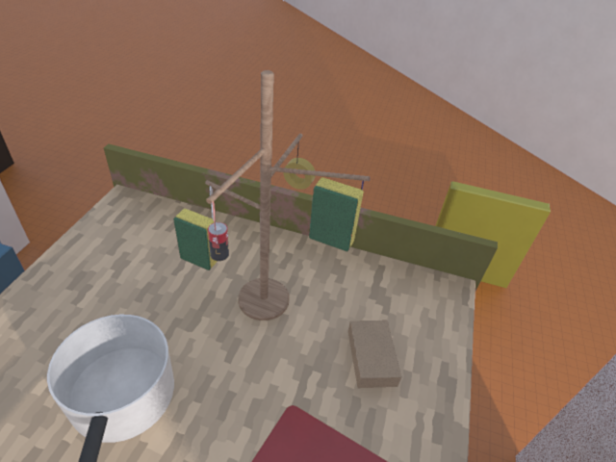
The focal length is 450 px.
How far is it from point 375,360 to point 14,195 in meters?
2.067

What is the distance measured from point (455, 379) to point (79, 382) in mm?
644

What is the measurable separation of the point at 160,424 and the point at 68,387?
16.1cm

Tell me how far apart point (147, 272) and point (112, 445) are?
34.7cm

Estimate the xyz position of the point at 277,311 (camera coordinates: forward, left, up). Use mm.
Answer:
(872, 58, -154)

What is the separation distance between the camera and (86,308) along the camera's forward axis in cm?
86.0

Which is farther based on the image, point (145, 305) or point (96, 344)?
point (145, 305)

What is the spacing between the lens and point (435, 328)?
88.7 centimetres

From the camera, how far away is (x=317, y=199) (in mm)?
647

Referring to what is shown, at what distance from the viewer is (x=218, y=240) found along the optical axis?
599 mm

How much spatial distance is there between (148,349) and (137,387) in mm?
69

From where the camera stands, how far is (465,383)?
0.805m

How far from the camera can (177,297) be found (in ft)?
2.934

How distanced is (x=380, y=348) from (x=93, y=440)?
46.5 cm

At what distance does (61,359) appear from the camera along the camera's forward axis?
2.289ft

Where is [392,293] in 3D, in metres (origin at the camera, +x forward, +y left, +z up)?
(0.945, -0.176, -0.129)

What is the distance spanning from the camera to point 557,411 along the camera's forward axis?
1.553 metres

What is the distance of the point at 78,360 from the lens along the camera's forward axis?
0.742 metres

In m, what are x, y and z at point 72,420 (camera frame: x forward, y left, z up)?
(0.651, 0.338, -0.271)
